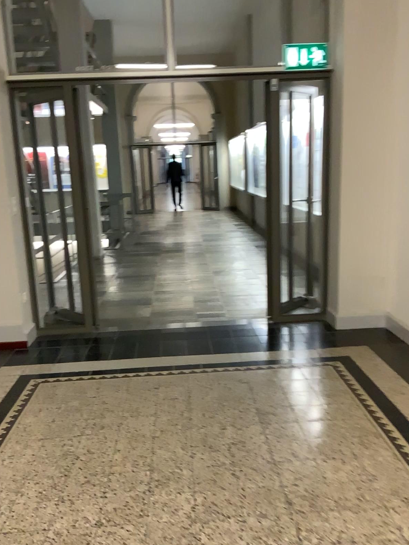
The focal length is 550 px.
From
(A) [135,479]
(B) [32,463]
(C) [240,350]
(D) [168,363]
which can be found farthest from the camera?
(C) [240,350]

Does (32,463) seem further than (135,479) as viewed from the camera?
Yes

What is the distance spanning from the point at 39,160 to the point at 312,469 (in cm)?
353

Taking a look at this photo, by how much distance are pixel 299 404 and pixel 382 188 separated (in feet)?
7.02

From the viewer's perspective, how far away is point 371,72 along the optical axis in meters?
4.38

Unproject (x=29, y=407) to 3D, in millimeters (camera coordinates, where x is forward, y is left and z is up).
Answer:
(3403, 1094, -842)

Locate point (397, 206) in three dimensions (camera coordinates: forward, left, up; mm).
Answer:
(4520, -1585, 542)

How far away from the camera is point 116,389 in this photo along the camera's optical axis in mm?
3631

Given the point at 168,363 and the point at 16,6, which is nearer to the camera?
the point at 168,363

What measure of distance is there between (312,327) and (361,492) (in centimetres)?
244

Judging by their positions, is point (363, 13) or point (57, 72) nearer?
point (363, 13)

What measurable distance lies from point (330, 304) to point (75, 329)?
229 cm

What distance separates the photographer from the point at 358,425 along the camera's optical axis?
2.99 metres

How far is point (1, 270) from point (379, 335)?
319 centimetres

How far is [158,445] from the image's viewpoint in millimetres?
2849

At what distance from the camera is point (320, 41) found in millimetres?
4698

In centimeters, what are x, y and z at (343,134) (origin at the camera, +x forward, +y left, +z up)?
(447, -112, 112)

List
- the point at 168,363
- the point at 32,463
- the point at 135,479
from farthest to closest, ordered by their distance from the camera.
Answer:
the point at 168,363 → the point at 32,463 → the point at 135,479

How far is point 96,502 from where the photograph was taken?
7.82 feet

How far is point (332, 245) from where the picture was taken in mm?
4731

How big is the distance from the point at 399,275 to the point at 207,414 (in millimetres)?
2232

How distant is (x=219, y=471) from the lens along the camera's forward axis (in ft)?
8.49

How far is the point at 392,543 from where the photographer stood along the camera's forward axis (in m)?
2.06
